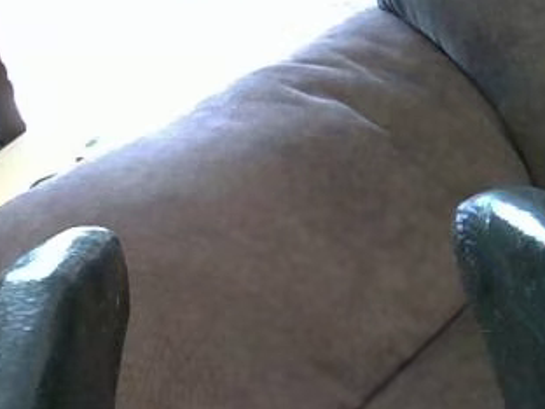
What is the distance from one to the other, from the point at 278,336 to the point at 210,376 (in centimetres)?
5.2

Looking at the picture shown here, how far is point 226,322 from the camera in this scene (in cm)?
41.2

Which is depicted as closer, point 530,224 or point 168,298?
point 530,224

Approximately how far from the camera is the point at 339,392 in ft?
1.445

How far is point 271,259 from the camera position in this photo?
17.59 inches

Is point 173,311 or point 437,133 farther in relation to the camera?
point 437,133

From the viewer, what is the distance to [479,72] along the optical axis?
0.602 m

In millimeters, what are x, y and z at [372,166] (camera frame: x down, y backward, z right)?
(-26, -525, 72)

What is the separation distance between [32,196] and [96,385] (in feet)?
1.446

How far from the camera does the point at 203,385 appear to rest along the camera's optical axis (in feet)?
1.274

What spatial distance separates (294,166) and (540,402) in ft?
1.401

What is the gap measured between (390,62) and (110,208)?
284 mm

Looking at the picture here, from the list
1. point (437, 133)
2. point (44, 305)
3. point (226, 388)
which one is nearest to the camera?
point (44, 305)

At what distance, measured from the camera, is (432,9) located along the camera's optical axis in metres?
0.624

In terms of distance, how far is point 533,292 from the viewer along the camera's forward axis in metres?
0.078

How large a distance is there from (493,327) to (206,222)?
36.5 centimetres

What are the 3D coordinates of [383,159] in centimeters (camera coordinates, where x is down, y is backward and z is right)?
(-3.2, -53.3, 8.0)

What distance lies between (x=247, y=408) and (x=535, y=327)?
0.337 metres

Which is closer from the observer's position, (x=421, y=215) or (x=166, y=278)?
(x=166, y=278)

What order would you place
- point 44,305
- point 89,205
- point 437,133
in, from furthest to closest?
point 437,133, point 89,205, point 44,305

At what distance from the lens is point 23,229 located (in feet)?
1.455

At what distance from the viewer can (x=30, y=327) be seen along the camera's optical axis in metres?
0.066

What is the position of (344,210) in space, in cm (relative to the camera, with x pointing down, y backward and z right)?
(0.5, -49.2, 4.9)
